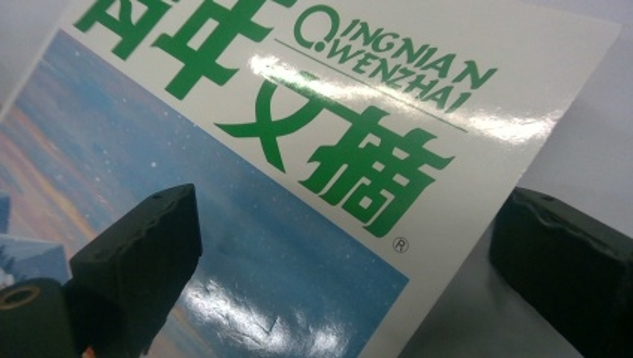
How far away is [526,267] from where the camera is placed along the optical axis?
0.243 feet

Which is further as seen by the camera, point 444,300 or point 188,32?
point 188,32

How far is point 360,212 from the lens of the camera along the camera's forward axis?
3.62 inches

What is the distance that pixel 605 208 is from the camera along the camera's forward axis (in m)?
0.089

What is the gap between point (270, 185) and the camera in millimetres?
102

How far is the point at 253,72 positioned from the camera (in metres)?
0.110

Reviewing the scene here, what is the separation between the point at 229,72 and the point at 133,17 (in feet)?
0.179

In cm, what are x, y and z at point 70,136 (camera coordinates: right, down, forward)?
(-9.9, -1.7, 13.0)

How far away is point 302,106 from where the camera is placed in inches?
4.04

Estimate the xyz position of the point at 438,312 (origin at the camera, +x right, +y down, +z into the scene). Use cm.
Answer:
(3.7, 4.0, 9.7)

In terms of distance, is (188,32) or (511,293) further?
(188,32)

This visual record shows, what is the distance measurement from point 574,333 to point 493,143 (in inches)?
1.77

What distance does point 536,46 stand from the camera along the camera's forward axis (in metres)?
0.085

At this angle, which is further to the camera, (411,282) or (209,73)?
(209,73)

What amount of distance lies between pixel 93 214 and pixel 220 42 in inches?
3.11

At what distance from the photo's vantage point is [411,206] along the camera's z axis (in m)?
0.088

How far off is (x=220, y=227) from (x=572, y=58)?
10.8 centimetres

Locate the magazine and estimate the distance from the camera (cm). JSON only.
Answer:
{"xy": [314, 149], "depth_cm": 9.9}
